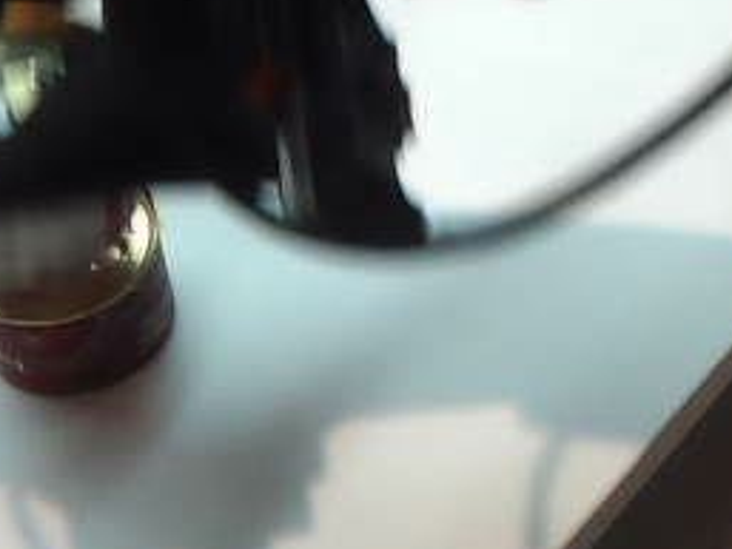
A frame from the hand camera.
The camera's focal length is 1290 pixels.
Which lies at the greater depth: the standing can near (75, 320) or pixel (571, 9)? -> pixel (571, 9)
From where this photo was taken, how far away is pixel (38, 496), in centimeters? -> around 32.9 cm
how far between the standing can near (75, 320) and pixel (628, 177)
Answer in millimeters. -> around 170 mm
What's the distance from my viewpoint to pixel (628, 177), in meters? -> around 0.387 m
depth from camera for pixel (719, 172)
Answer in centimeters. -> around 38.9 cm
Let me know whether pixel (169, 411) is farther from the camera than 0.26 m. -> yes
